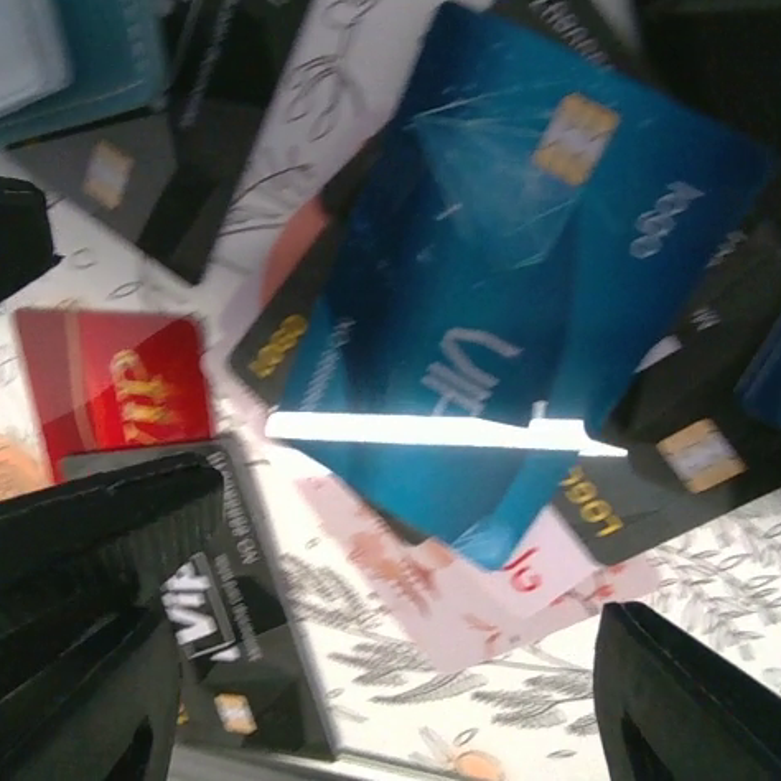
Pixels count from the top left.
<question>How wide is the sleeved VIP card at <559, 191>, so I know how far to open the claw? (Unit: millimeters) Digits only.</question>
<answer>53</answer>
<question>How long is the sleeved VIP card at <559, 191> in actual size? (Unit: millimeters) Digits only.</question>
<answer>85</answer>
